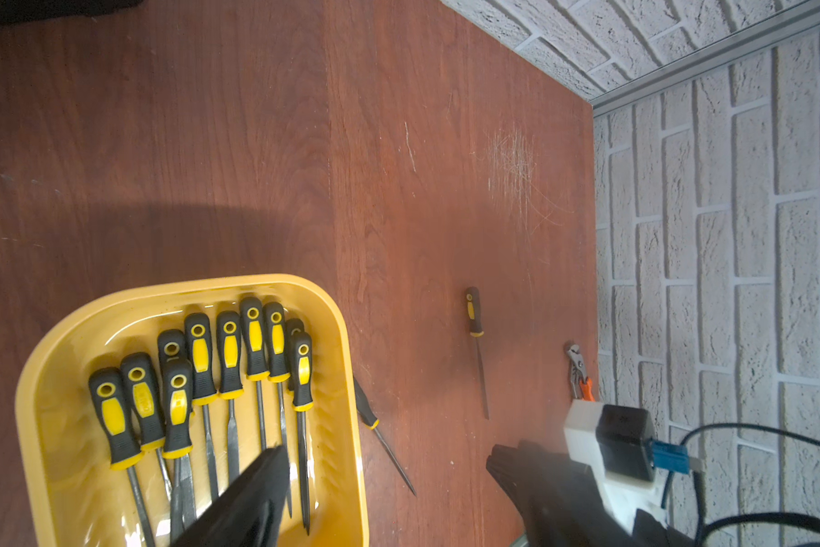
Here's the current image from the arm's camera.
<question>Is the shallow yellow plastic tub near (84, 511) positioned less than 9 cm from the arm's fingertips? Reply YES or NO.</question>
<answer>NO</answer>
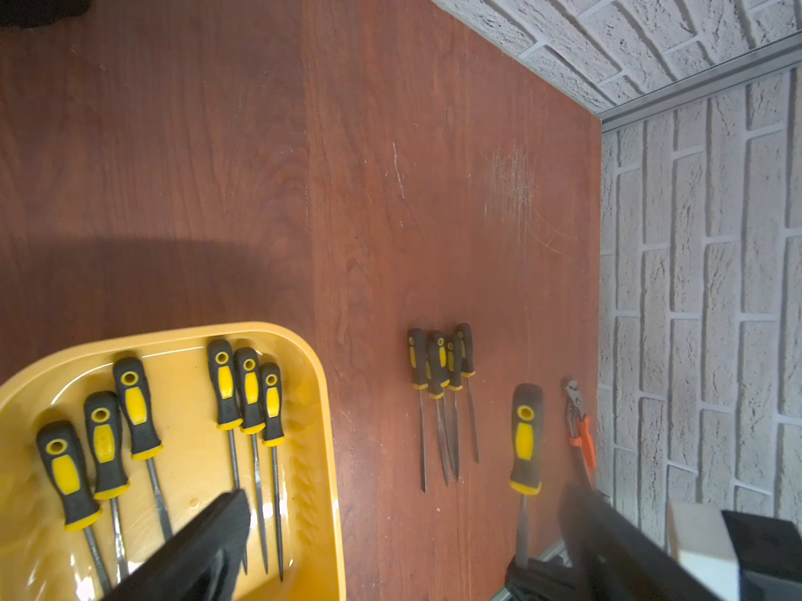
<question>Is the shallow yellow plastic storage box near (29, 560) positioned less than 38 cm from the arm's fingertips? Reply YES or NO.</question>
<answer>YES</answer>
